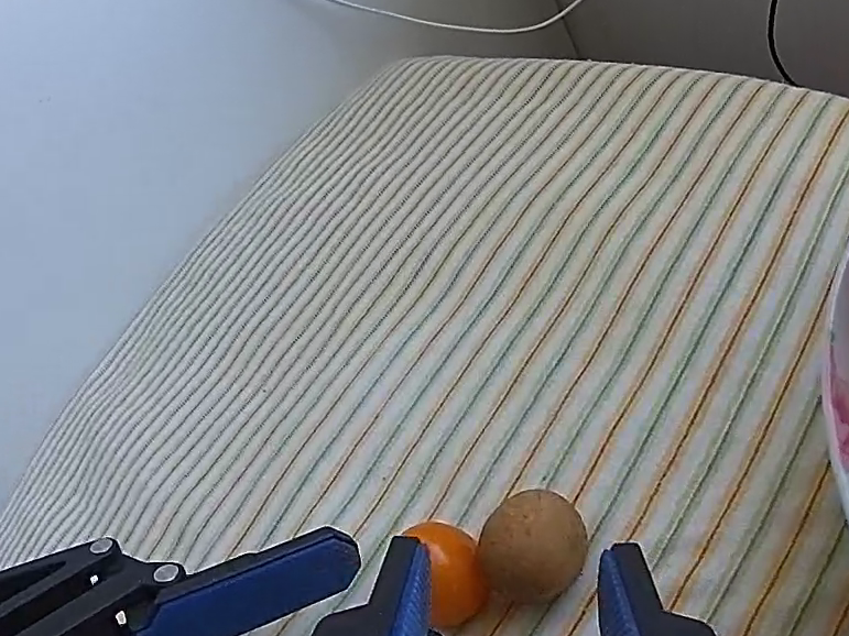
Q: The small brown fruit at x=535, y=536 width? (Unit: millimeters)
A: Roughly 25 millimeters
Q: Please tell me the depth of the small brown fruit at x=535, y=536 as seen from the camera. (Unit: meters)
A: Roughly 0.151 meters
